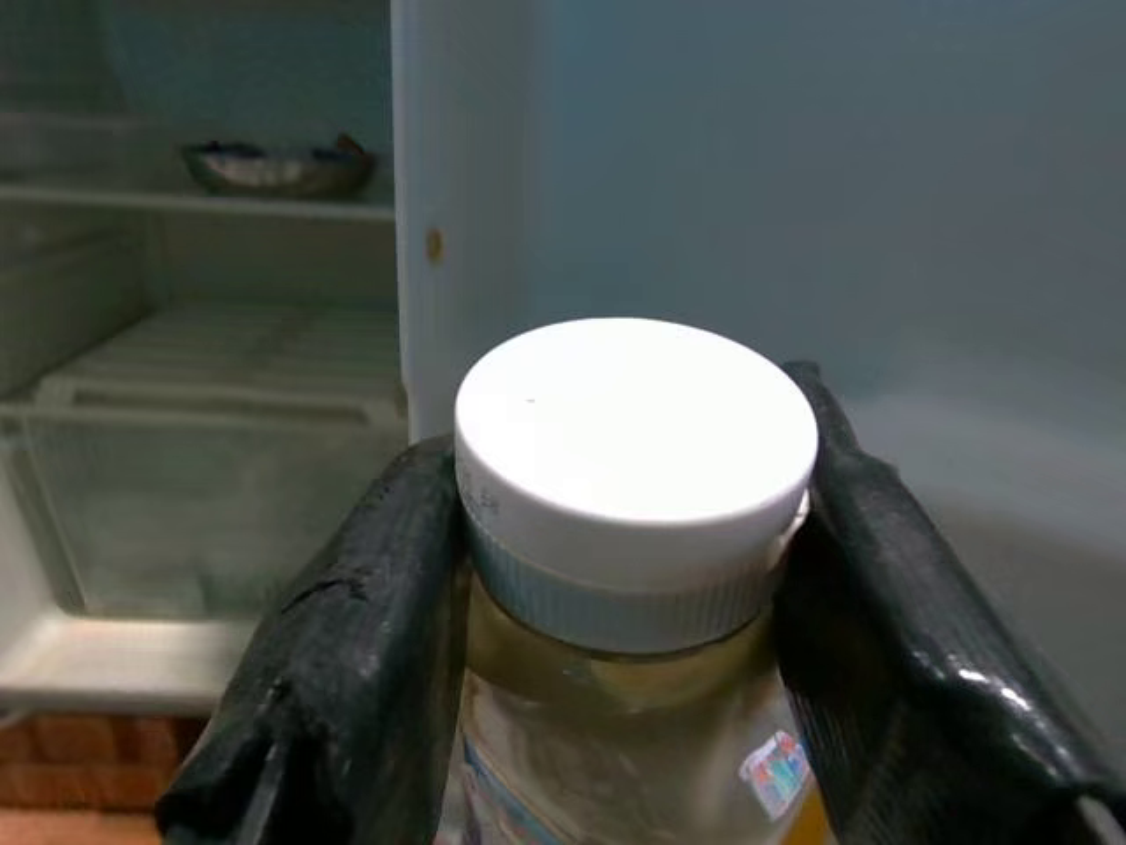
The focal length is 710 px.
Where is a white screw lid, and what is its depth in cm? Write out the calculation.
Pixel: (636, 453)
Edges: (460, 485), (804, 485)
Span in the image = 804 - 460 = 344 px
True span: about 3.3 cm
Distance from the camera = focal length * true span / span in the image = 710 * 3.3 / 344 = 6.8 cm
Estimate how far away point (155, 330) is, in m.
0.720
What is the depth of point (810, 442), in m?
0.069
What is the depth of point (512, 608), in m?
0.072
